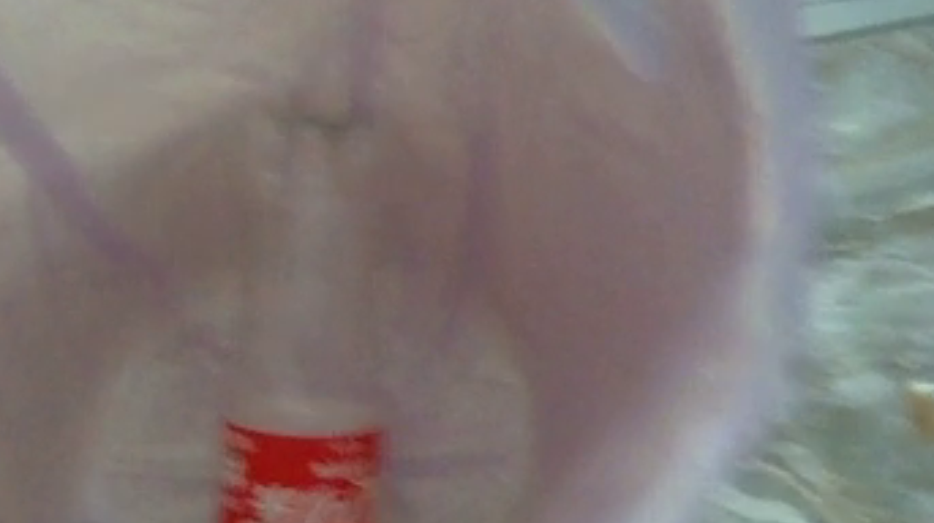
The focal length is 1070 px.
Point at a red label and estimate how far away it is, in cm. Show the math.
Location: (298, 483)
Opposite edges: (220, 488), (373, 494)
Size in the image = √((373 - 220)² + (494 - 488)²) = 153 px
Actual size ≈ 5.6 cm
Depth = focal length × actual size / size in the image = 1070 × 5.6 / 153 = 39.2 cm
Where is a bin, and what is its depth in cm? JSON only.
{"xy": [761, 143], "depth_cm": 21.8}
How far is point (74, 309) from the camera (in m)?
0.41
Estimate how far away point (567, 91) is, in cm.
31.8
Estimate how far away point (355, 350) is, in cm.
41.5
